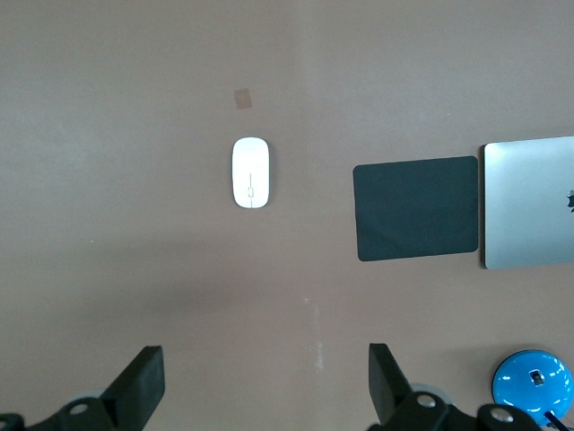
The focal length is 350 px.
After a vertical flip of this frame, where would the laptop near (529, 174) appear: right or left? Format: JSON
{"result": "right"}
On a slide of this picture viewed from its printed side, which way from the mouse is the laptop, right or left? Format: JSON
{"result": "right"}
